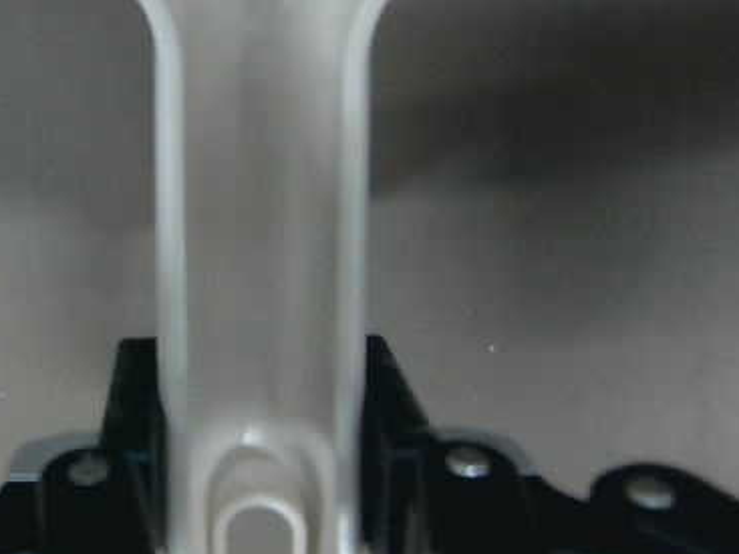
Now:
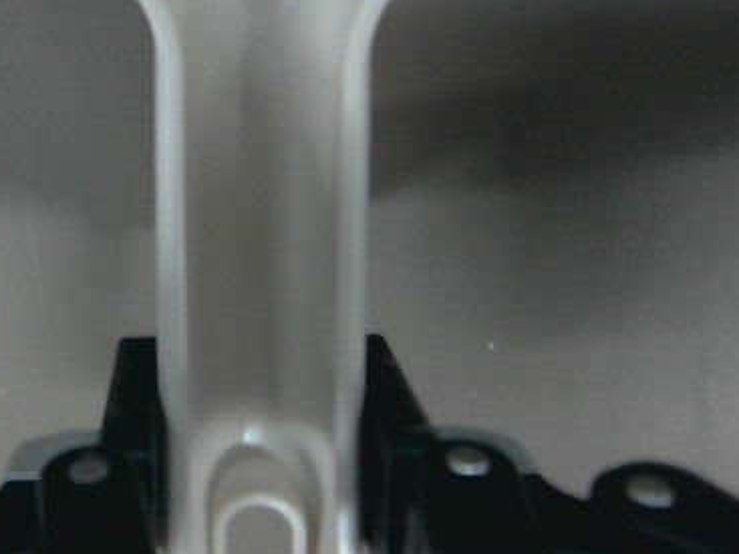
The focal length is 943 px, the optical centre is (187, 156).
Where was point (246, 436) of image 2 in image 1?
[246, 437]
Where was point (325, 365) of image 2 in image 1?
[324, 365]
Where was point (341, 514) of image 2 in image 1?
[341, 516]
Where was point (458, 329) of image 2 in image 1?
[458, 330]
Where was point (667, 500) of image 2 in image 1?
on the gripper
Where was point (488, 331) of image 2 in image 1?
[488, 333]
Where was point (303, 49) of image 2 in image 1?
[301, 49]
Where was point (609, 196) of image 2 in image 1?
[609, 197]
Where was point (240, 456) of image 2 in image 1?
[240, 457]
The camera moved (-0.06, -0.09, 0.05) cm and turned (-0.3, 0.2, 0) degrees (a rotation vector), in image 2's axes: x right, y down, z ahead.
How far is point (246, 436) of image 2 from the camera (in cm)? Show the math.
Match in image 1: (246, 437)
Lens distortion: small
Without the rotation = (246, 437) rotated by (0.3, -0.2, 0) degrees = (243, 432)
Parallax in y = 432 - 436 = -4 px, too small to triangulate
Depth ~ 15.3 cm
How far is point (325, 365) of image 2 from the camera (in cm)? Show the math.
Match in image 1: (324, 365)
Lens distortion: small
Without the rotation = (324, 365) rotated by (0.3, -0.2, 0) degrees = (320, 360)
Parallax in x = 320 - 325 = -5 px, too small to triangulate
Depth ~ 14.7 cm
